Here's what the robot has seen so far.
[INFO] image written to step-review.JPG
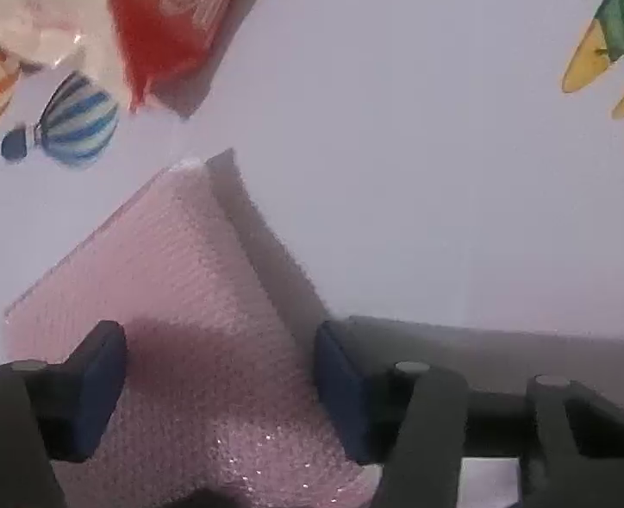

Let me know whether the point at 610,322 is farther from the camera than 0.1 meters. yes
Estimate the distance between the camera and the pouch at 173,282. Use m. Estimated at 0.150 meters.
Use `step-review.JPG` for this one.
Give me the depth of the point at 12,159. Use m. Maybe 0.242 meters.
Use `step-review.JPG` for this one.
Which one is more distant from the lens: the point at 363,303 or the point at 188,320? It would be the point at 363,303.
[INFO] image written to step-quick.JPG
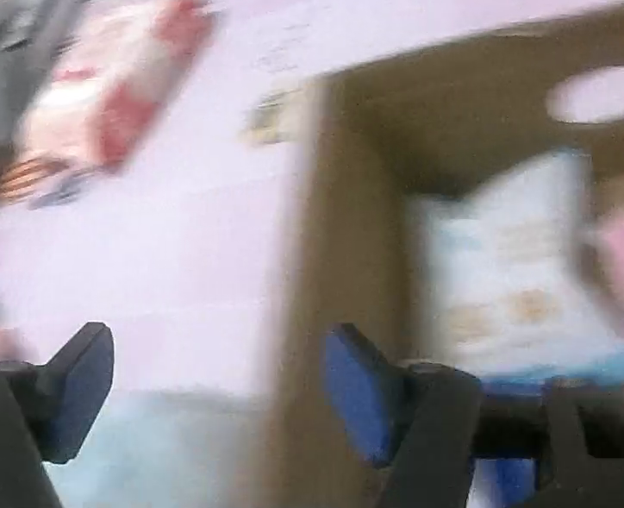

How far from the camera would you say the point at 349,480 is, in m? 0.242 meters, roughly.
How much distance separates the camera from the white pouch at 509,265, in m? It's roughly 0.287 meters from the lens.
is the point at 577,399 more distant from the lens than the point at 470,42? no
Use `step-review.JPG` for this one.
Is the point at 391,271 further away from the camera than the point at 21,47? no
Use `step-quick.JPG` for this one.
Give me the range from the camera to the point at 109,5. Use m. It's roughly 0.699 meters from the lens.
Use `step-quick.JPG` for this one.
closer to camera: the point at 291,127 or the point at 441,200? It's the point at 441,200.
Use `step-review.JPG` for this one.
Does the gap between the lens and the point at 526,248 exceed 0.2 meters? no
